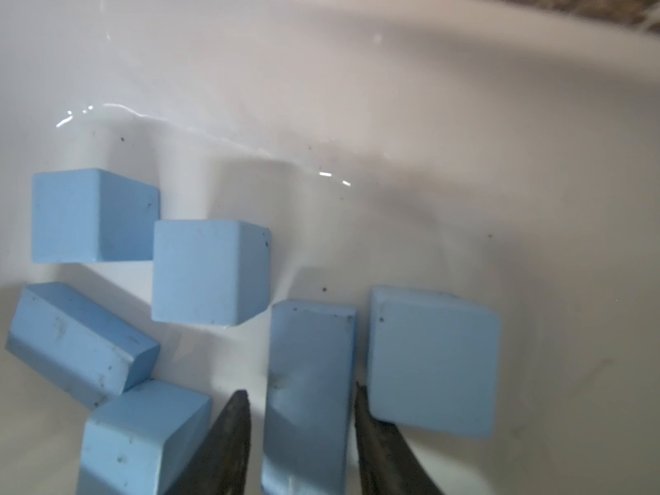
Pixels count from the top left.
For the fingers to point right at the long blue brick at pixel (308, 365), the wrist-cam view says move up.
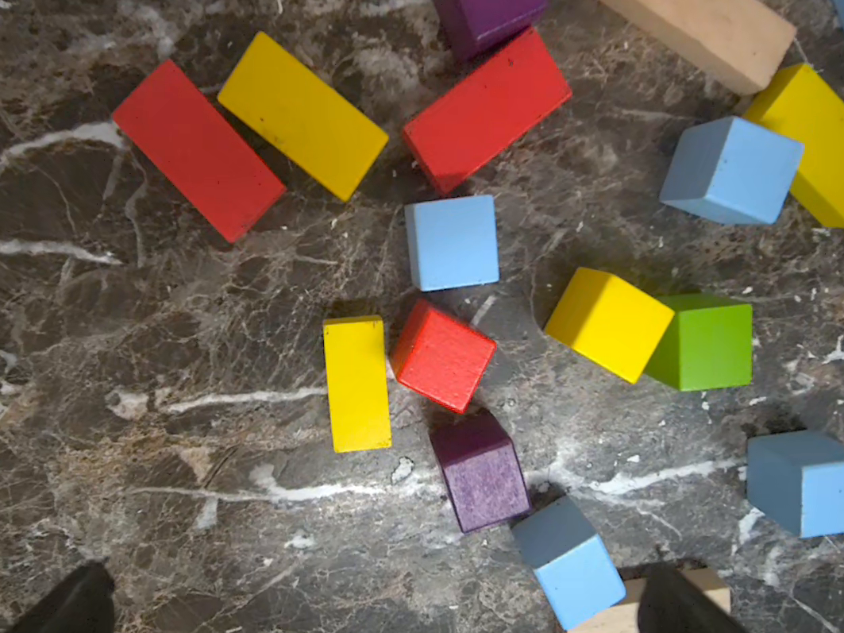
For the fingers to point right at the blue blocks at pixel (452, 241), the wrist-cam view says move up.
